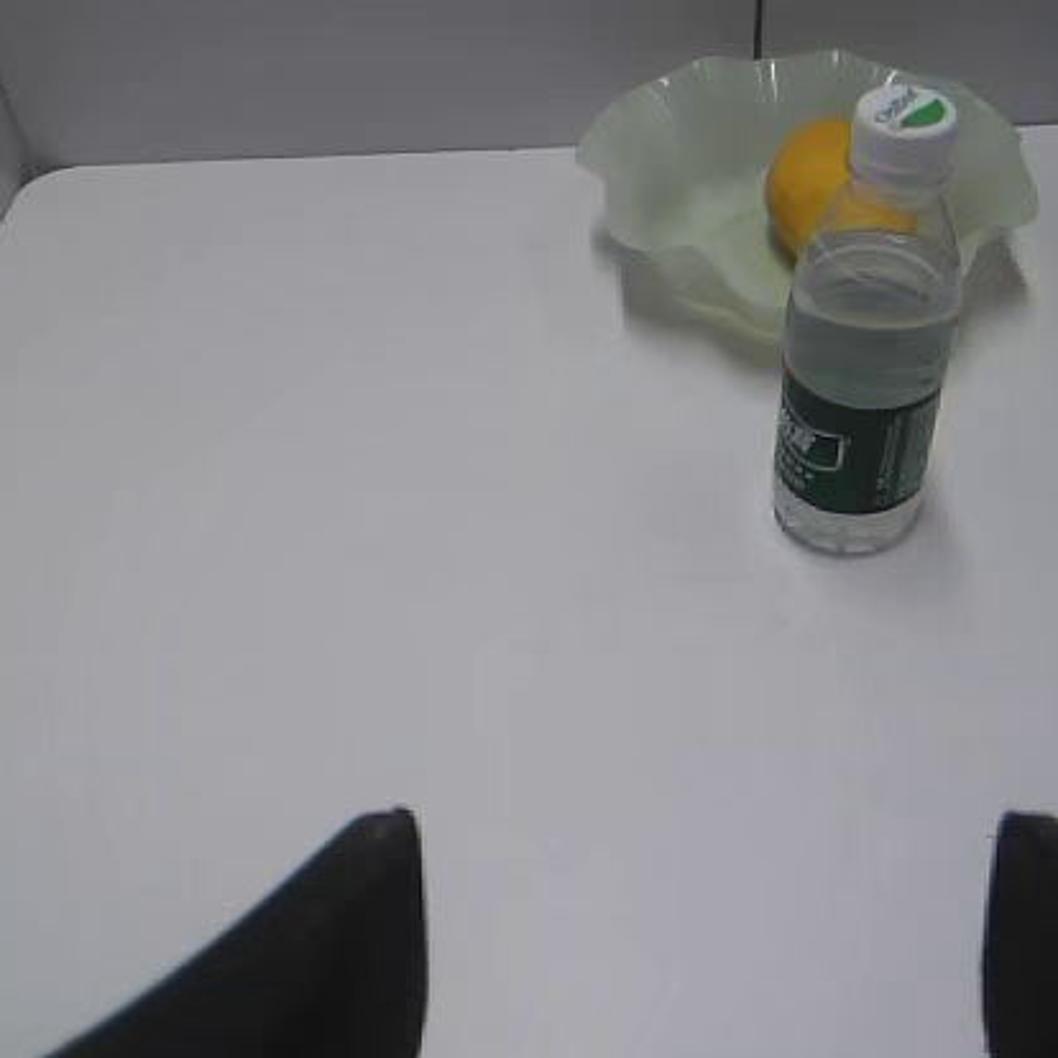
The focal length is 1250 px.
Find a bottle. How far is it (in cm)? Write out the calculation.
Position in the image: (872, 307)
Edges: (791, 303), (952, 335)
Size in pixels = √((952 - 791)² + (335 - 303)²) = 164 px
Physical size ≈ 5.3 cm
Distance = focal length · physical size / size in pixels = 1250 · 5.3 / 164 = 40.4 cm
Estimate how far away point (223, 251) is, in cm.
63.0
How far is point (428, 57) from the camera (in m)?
0.67
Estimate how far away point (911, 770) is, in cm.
41.6
